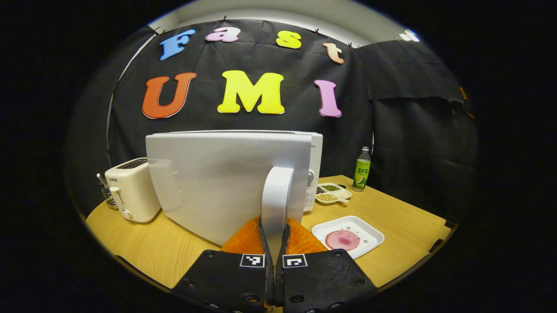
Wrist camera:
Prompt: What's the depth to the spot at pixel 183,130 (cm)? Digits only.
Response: 53

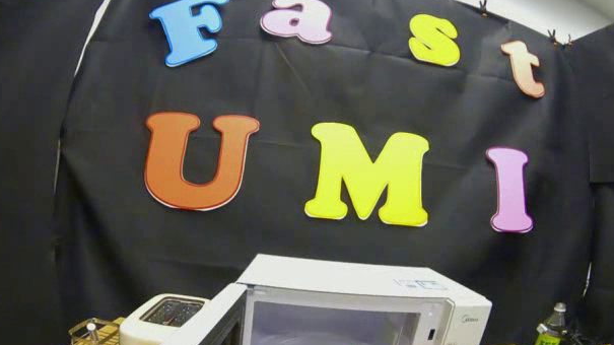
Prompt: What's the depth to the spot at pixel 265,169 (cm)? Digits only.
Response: 82

